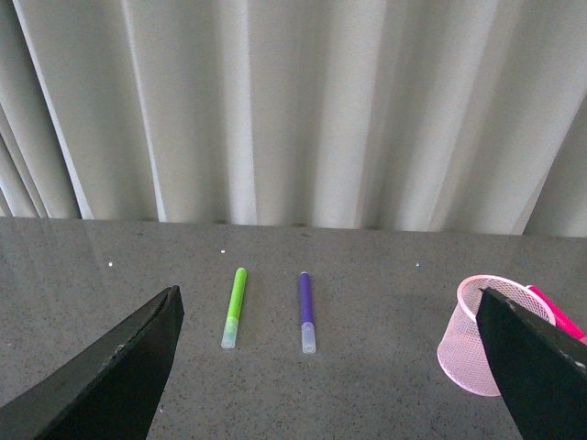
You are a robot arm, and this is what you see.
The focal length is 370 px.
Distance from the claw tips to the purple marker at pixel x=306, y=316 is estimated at 15 inches.
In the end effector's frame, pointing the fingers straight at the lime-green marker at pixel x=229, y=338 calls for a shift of 3 inches to the left and 10 inches down.
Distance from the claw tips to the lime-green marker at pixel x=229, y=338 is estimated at 14 inches.
